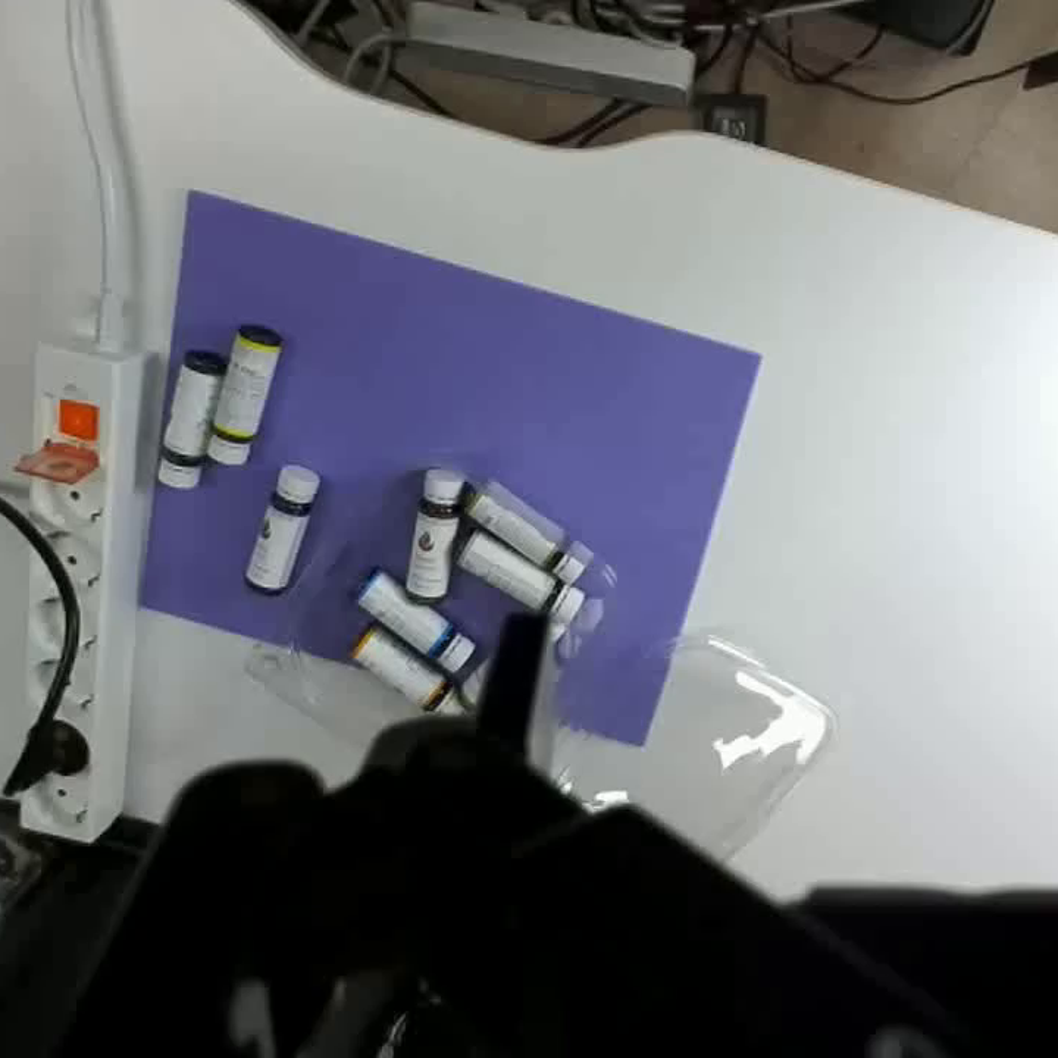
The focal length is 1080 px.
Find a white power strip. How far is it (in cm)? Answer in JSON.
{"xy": [88, 384], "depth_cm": 58.7}
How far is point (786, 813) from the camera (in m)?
0.693
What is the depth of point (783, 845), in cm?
70.1
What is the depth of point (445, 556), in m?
0.624
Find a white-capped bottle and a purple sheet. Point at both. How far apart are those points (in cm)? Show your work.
White-capped bottle: pixel (297, 482), depth ≈ 61.8 cm
Purple sheet: pixel (454, 369), depth ≈ 60.7 cm
Gap in the image plane ≈ 11.2 cm
Depth gap = 61.8 - 60.7 = 1.1 cm
Straight-line distance = sqrt(gap in the image plane^2 + depth gap^2) = sqrt(11.2^2 + 1.1^2) = 11.3 cm
